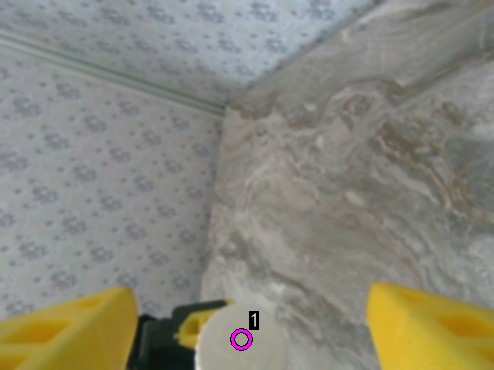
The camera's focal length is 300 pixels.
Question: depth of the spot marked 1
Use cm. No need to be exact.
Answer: 13 centimeters.

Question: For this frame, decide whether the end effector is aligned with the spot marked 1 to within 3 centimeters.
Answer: No.

